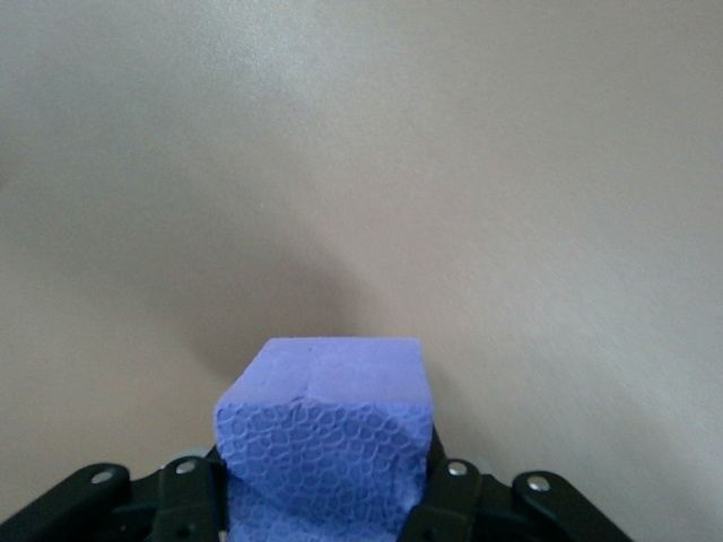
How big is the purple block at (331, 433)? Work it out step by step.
Actual size: about 5.6 cm
Edge pixels: (216, 431), (431, 436)
Size in pixels = sqrt((431 - 216)^2 + (436 - 431)^2) = 215 px
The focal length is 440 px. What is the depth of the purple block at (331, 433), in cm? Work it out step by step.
Distance = focal length * actual size / size in pixels = 440 * 5.6 / 215 = 11.5 cm
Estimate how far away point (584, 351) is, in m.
0.220
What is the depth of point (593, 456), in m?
0.227
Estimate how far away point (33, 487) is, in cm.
24.6
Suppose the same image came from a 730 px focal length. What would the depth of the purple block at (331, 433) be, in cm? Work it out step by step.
Distance = focal length * actual size / size in pixels = 730 * 5.6 / 215 = 19.0 cm
